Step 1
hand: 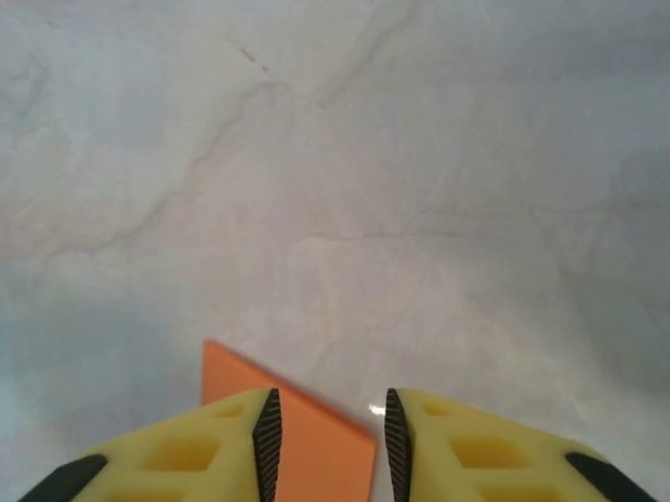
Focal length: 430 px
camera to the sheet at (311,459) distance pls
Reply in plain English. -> I'd say 16.6cm.
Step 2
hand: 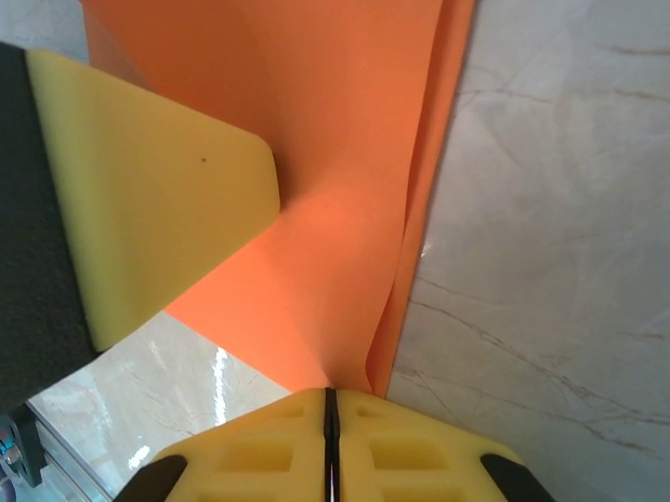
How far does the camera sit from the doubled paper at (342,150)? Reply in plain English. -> Maybe 7.0cm.
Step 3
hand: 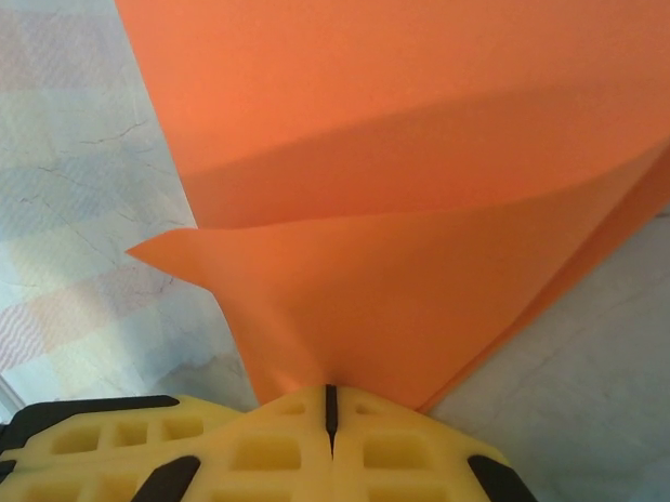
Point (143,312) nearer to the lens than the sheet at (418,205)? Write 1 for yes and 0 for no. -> 0
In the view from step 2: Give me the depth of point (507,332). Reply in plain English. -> Close to 6.6cm.
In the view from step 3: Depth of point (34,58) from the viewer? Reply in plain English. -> That's 13.0cm.
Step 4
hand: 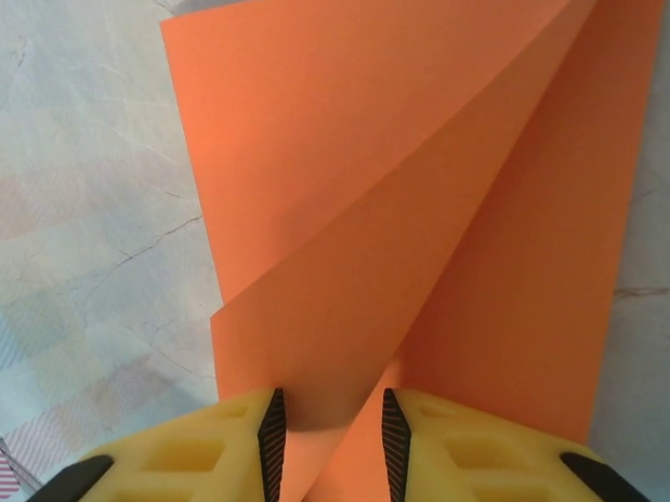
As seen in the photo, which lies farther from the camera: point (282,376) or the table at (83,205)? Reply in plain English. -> Farther: the table at (83,205)
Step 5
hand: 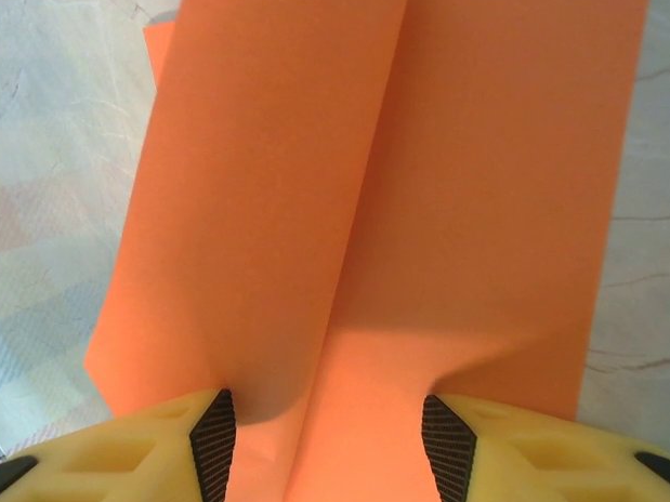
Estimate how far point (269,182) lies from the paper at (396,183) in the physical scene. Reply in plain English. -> My estimate is 2.7cm.
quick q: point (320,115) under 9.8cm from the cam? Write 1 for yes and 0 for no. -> 1
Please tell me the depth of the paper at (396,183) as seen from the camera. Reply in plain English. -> Somewhere near 7.2cm.
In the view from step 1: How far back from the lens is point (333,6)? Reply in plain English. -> About 13.8cm.
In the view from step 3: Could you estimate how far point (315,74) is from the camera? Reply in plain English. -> 6.9cm, roughly.
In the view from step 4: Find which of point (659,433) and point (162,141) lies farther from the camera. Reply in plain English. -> That's point (162,141).
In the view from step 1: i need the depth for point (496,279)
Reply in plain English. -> Somewhere near 11.7cm.
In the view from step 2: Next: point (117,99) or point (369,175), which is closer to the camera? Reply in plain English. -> It's point (117,99).
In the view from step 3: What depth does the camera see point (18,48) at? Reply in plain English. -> The depth is 13.5cm.
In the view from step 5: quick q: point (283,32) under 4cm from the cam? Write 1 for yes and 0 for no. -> 0
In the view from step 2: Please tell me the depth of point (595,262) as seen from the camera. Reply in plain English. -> The depth is 5.6cm.
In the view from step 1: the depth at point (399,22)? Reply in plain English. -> Roughly 12.5cm.
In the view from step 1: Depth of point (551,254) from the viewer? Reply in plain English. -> Its depth is about 10.8cm.
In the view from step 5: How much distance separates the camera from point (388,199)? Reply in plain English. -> About 7.4cm from the camera.
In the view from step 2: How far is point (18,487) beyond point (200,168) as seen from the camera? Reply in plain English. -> Point (18,487) is 27.2cm farther back.
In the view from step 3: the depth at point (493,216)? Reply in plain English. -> Looks like 5.8cm.
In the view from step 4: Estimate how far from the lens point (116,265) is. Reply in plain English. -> Close to 16.3cm.
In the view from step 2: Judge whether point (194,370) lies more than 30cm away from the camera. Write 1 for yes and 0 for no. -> 0
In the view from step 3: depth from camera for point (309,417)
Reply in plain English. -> Depth: 7.6cm.
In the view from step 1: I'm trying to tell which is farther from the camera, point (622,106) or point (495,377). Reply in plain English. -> Point (495,377), it's more distant.
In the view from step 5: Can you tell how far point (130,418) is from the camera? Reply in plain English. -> It's 7.5cm away.
